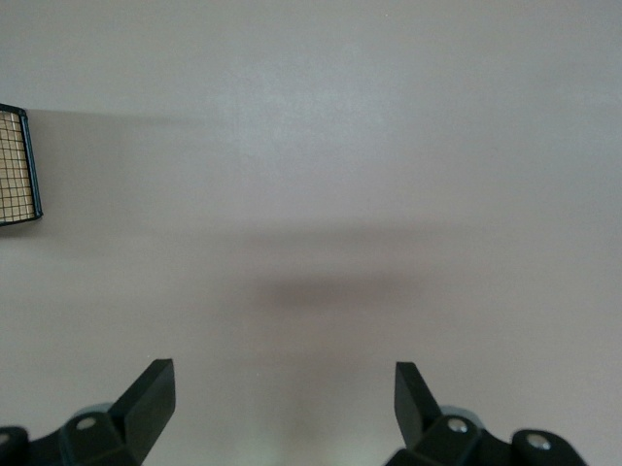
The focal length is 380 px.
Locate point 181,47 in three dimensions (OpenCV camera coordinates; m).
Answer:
(-0.182, -0.259, 0.514)

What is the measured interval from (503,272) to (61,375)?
0.72m

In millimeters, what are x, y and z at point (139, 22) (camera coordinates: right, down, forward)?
(-237, -289, 508)

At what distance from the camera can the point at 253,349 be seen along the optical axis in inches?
23.55

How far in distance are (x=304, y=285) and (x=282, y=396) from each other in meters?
0.20

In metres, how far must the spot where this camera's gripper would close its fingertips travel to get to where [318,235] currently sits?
0.40

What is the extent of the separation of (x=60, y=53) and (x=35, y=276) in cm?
33.1

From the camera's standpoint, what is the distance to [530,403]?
2.029ft

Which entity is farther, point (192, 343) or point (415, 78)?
point (192, 343)

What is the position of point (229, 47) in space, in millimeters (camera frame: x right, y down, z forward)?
(-115, -258, 514)

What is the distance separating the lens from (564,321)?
0.59m

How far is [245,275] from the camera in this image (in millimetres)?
575

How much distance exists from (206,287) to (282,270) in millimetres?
121

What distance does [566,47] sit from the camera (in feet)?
1.69

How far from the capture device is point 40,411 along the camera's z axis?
2.031ft

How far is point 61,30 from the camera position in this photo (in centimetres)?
51.0

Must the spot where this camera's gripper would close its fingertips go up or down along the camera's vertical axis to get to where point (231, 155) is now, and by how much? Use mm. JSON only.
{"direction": "up", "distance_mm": 173}

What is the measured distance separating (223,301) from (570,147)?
0.56 meters

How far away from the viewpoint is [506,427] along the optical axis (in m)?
0.63

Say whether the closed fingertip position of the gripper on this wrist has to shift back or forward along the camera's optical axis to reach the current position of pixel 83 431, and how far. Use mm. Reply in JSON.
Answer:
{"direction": "back", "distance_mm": 61}

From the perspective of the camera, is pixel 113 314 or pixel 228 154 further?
pixel 113 314

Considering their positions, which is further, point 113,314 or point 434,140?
point 113,314

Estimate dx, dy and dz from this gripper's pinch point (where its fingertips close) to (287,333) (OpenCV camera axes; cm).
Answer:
(-3.1, 9.7, 42.9)

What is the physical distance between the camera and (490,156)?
542 mm

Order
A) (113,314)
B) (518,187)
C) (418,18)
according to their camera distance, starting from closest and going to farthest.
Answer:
(418,18) < (518,187) < (113,314)

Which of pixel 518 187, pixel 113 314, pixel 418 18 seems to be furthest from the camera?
pixel 113 314

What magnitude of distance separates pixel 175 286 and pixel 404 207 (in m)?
0.37
